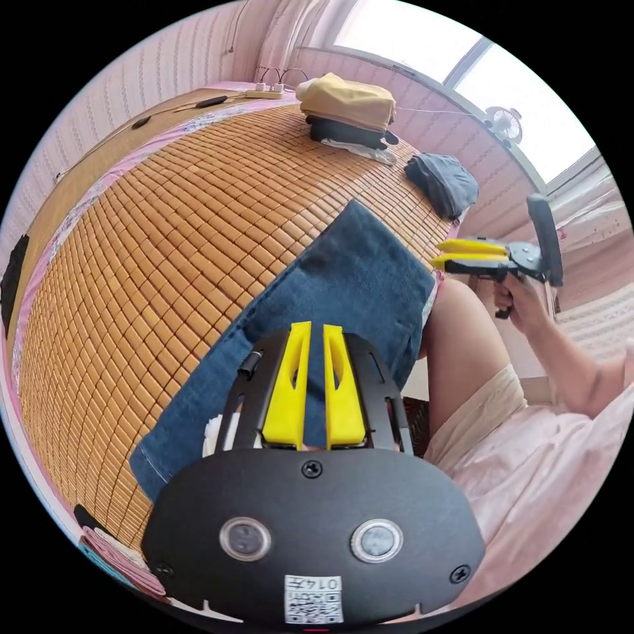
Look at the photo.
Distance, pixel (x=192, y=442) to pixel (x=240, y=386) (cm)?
Around 18.9 centimetres, point to point.
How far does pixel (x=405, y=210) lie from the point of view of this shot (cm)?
I'd say 36.2 centimetres.
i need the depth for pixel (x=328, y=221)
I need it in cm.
Close to 29.6 centimetres.
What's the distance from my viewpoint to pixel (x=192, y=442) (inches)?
Roughly 6.5 inches from the viewpoint.
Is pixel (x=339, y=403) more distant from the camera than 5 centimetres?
yes
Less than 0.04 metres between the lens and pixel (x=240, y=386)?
no
